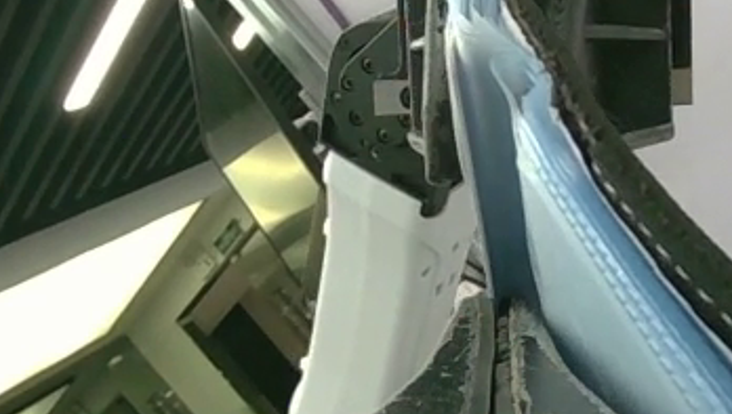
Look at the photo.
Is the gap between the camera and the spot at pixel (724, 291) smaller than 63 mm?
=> No
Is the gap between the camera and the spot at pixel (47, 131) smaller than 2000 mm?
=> No
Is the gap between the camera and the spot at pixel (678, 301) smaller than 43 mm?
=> No
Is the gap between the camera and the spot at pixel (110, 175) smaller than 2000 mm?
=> No
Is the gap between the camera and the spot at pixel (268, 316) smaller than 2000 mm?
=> No
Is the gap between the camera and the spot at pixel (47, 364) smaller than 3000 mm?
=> No
